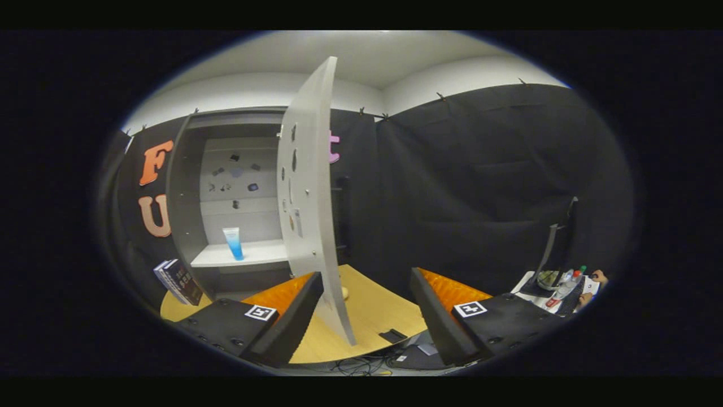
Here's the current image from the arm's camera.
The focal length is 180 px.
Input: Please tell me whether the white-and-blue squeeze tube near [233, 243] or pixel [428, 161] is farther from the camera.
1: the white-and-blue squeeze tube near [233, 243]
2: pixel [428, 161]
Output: 2: pixel [428, 161]
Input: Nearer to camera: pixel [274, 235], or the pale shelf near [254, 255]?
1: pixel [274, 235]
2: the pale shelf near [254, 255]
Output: 2: the pale shelf near [254, 255]
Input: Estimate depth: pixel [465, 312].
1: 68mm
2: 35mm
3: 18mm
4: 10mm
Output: 1: 68mm
